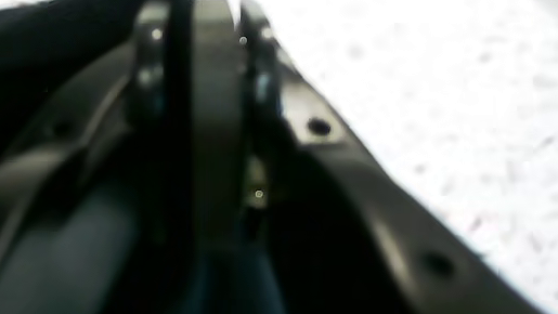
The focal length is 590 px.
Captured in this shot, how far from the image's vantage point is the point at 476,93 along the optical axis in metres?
0.543

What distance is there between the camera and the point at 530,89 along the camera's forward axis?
581 mm

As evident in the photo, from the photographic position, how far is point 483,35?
22.52 inches

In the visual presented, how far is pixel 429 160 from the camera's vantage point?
49.1 centimetres

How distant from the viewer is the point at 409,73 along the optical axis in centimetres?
51.0

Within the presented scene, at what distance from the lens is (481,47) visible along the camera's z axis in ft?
1.858

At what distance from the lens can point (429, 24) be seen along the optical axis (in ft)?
1.776

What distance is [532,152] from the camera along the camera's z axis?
1.813 ft
